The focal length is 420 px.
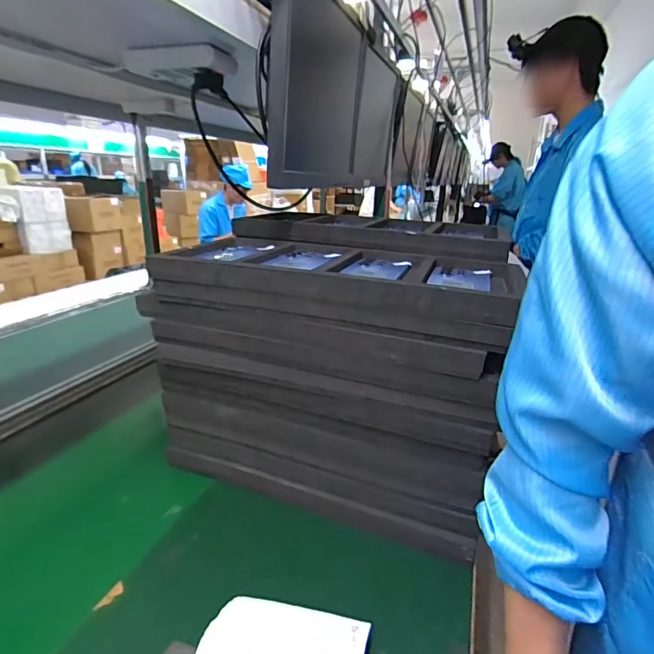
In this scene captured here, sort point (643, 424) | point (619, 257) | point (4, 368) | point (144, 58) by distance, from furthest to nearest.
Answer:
point (4, 368) → point (144, 58) → point (643, 424) → point (619, 257)

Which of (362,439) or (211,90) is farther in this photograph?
(211,90)

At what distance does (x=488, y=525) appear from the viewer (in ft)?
1.306

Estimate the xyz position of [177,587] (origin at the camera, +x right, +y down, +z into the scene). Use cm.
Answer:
(-16.8, 29.3, 47.4)

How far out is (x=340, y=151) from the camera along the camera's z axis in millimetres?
935

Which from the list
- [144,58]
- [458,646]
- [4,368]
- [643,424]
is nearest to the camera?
[643,424]

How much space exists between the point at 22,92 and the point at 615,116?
1780mm

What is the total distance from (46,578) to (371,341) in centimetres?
90.8

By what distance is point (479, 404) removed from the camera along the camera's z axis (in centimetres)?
46.9

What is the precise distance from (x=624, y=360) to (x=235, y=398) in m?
0.483

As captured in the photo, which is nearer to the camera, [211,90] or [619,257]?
[619,257]

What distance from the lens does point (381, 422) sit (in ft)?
1.756

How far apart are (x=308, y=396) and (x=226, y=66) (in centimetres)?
68.8

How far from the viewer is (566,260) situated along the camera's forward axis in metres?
0.324

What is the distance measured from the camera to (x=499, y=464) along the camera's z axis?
15.91 inches

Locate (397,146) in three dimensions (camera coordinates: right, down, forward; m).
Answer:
(0.222, -0.568, 1.324)

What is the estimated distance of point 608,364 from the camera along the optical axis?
31.1cm

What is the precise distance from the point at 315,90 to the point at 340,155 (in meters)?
0.154

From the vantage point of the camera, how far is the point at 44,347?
1.344 meters

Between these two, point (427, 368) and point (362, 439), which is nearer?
point (427, 368)

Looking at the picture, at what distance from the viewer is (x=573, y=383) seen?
318 millimetres

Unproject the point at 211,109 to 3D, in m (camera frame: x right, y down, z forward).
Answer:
(-0.419, -0.786, 1.524)

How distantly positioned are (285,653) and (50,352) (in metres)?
1.314
